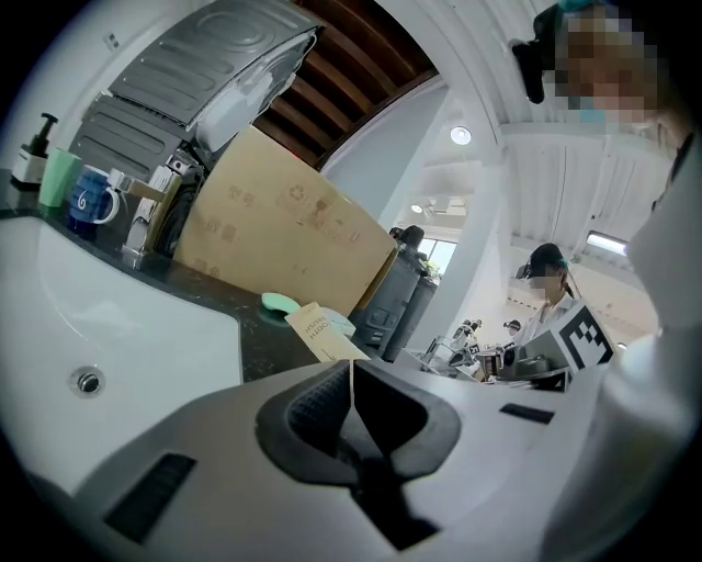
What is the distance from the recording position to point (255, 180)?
26.4 centimetres

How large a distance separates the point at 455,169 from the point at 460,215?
1238 mm

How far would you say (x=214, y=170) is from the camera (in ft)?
0.72

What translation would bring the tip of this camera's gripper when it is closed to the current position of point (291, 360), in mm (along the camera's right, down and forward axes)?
(-84, 49, 83)

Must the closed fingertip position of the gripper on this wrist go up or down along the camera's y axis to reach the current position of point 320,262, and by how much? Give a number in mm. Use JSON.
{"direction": "up", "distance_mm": 97}

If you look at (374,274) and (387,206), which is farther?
(387,206)

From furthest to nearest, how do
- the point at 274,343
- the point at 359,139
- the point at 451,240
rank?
the point at 451,240
the point at 359,139
the point at 274,343

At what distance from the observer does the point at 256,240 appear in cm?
31.0

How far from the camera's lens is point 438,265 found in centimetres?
421.1

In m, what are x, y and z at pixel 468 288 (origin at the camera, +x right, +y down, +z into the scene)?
(0.860, 0.057, 1.058)

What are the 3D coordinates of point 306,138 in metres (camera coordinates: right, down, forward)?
(-0.468, -1.498, 1.405)

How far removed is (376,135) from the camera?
1173 millimetres

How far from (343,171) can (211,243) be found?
1.43 meters

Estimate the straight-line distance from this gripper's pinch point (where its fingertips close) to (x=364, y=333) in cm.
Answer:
95.0

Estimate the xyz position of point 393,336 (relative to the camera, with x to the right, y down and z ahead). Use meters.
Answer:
(0.381, 0.506, 1.423)

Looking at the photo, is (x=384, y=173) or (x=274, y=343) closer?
(x=274, y=343)

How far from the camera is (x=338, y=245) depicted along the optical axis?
0.41 m

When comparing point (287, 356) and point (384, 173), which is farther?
point (384, 173)

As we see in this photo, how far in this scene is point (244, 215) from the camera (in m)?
0.28

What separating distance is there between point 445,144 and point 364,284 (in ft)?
13.65

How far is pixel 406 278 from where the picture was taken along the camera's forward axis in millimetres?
1102

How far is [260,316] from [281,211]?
0.696 feet

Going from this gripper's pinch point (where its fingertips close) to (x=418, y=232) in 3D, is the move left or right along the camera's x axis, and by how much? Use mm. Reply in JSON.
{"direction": "right", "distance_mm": 461}

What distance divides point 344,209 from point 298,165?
0.14m

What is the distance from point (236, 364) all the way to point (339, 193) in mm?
372

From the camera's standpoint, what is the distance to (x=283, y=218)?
0.32 meters

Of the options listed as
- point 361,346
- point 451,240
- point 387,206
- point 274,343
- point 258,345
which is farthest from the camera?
point 451,240
